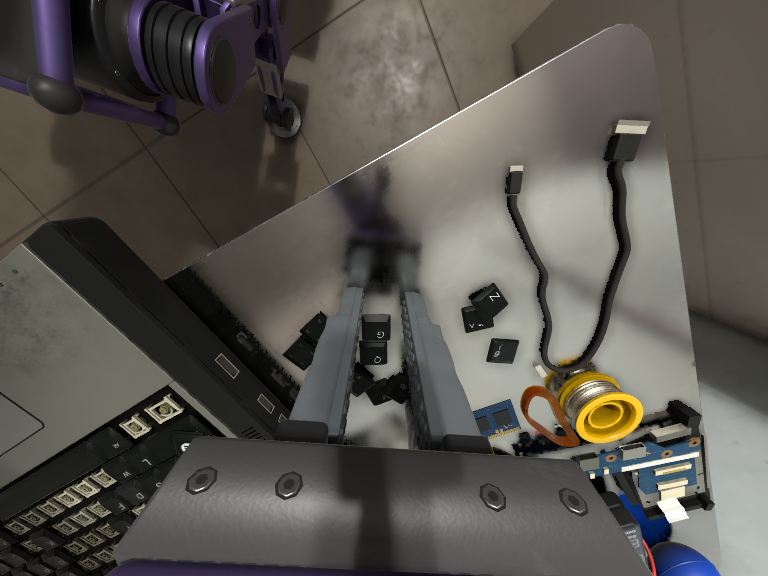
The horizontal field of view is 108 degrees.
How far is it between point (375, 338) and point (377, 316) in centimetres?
1.5

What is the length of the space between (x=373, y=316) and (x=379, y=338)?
15 millimetres

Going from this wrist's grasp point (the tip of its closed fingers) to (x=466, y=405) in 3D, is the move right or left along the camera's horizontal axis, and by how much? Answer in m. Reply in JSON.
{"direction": "right", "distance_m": 0.026}

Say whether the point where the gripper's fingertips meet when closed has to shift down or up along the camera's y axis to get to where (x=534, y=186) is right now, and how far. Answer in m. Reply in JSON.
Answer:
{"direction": "up", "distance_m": 0.062}

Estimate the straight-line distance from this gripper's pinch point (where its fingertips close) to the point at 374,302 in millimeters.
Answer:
5

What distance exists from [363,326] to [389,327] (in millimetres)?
16

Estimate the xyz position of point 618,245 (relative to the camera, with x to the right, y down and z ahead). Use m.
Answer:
(0.132, -0.024, 0.157)

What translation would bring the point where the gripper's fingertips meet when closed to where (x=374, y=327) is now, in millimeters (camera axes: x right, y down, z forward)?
(-5, 16, 4)

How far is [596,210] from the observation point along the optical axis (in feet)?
0.492

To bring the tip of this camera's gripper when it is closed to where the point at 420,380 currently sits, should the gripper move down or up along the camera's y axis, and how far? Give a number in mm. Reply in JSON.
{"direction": "down", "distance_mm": 23}

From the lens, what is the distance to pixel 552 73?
0.420ft

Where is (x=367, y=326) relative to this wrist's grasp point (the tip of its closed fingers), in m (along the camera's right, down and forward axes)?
(-0.009, 0.015, 0.003)

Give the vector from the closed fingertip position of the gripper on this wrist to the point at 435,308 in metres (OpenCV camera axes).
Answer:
(0.032, 0.004, 0.002)

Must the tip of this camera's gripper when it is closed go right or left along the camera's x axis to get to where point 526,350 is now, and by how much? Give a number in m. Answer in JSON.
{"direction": "right", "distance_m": 0.093}

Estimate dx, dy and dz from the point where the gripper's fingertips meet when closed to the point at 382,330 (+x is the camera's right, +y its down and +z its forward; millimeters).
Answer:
(0, 18, 4)

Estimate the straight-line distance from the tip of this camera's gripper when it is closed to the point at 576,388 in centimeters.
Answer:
14.4

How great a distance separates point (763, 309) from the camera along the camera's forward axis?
0.419m

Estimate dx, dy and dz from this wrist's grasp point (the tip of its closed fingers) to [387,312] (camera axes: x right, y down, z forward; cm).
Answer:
(0.3, 0.6, 0.3)

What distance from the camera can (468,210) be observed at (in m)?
0.150

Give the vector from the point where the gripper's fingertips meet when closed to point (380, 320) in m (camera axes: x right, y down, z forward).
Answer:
(-0.001, 0.011, 0.002)
